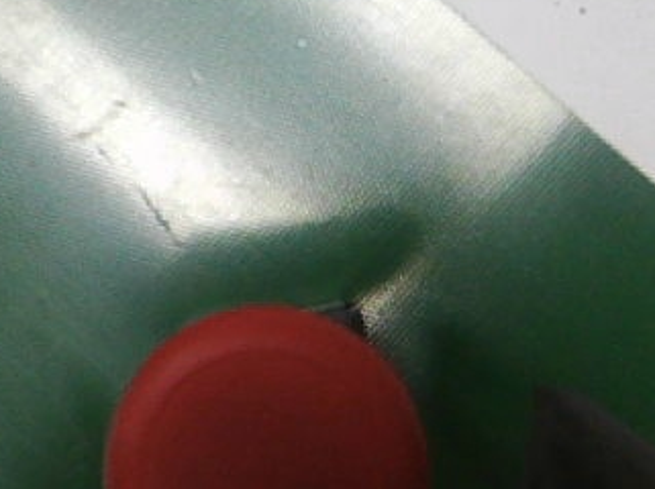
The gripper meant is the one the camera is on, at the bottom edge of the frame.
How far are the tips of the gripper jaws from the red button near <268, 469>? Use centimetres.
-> 0.3 centimetres.
